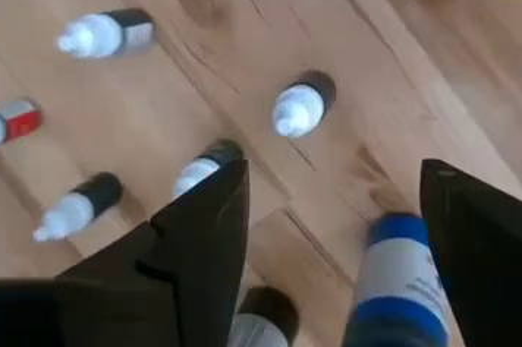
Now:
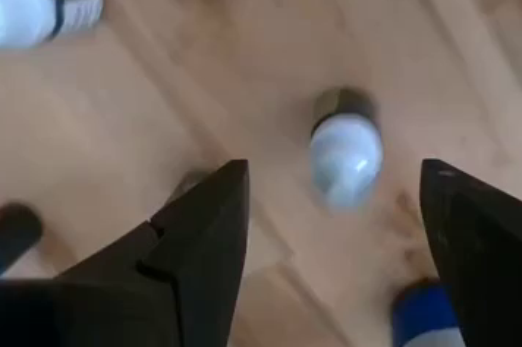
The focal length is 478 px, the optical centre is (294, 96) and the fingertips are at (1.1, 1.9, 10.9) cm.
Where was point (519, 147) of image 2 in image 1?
[441, 107]
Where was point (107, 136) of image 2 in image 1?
[160, 119]
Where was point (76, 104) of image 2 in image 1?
[139, 98]
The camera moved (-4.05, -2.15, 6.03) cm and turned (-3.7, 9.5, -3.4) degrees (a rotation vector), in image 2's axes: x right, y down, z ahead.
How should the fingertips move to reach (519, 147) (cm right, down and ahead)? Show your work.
Same point in image 1: (441, 107)
Lens distortion: small
Without the rotation = (441, 107) rotated by (3.7, -9.5, 3.4) degrees = (358, 82)
Parallax in x = 358 - 519 = -161 px
Pixels from centre = 358 - 294 = 64 px
Depth = (focal length * move right - pixels from centre * move ahead) / parallax = (478 * (-4.05) - 64 * 6.03) / (-161) = (-1935.9 - 385.92) / (-161) = -2321.82 / (-161) = 14.4 cm
Right of the camera = (x - centre x) * depth / focal length = (519 - 294) * 14.4 / 478 = 6.8 cm
Down from the camera = (y - centre y) * depth / focal length = (147 - 96) * 14.4 / 478 = 1.5 cm
Offset = (right, down, depth) - fingertips = (6.8, 1.5, 14.4) - (1.1, 1.9, 10.9) = (5.7, -0.4, 3.5) cm
Is that point where the fingertips would close? no
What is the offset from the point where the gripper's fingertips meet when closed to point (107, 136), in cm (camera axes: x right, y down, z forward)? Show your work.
Same point in image 1: (160, 119)
Lens distortion: small
Without the rotation = (160, 119) rotated by (3.7, -9.5, 3.4) degrees = (69, 78)
Parallax in y = 78 - 136 = -58 px
Pixels from centre = 78 - 96 = -18 px
Depth = (focal length * move down - pixels from centre * move ahead) / parallax = (478 * (-2.15) - (-18) * 6.03) / (-58) = (-1027.7 - (-108.54)) / (-58) = -919.16 / (-58) = 15.8 cm
Right of the camera = (x - centre x) * depth / focal length = (107 - 294) * 15.8 / 478 = -6.2 cm
Down from the camera = (y - centre y) * depth / focal length = (136 - 96) * 15.8 / 478 = 1.3 cm
Offset = (right, down, depth) - fingertips = (-6.2, 1.3, 15.8) - (1.1, 1.9, 10.9) = (-7.3, -0.6, 4.9) cm
Is that point where the fingertips would close? no
